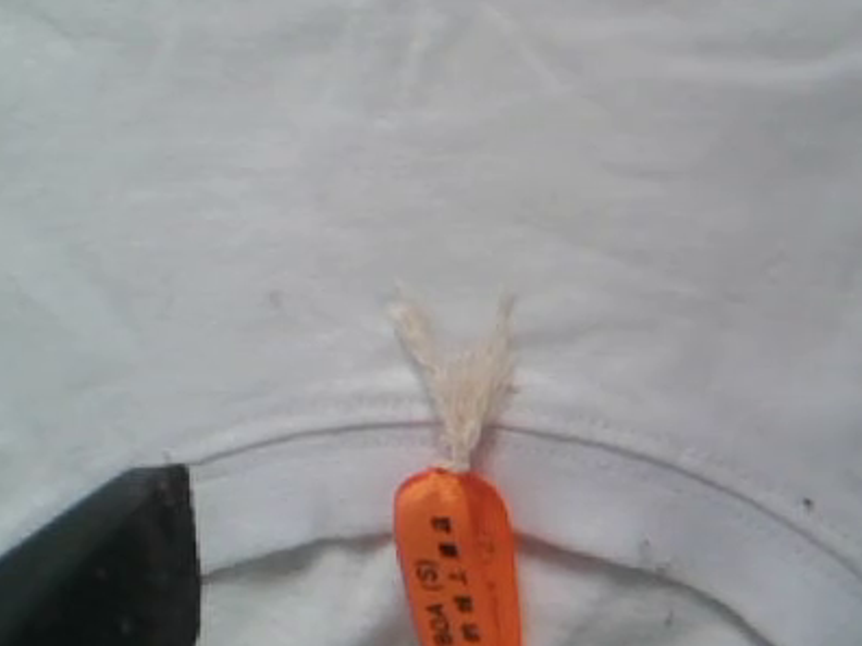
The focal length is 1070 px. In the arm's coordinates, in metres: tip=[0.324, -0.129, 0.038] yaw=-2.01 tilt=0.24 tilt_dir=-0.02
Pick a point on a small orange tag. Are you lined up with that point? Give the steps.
Small orange tag: at (462, 601)
Going straight down, the gripper lands at: (584, 412)
Gap right in the picture ≈ -0.018 m
Gap up in the picture ≈ -0.028 m
Picture right, in the arm's axes = (cos(yaw), sin(yaw)) = (cos(-2.01), sin(-2.01)) = (-0.425, -0.905)
Picture up, in the arm's axes = (-sin(yaw), cos(yaw)) = (0.905, -0.425)
Move = gap right × picture right + gap up × picture up = -0.018 × (-0.425, -0.905) + (-0.028) × (0.905, -0.425) = (-0.018, 0.028) m
Target = tip + move = (0.324, -0.129) + (-0.018, 0.028) = (0.306, -0.101) m
Length of the move = √((-0.018)² + 0.028²) = 0.033 m
Lined up (within 0.02 m)? 0.033 ≥ 0.02, so no
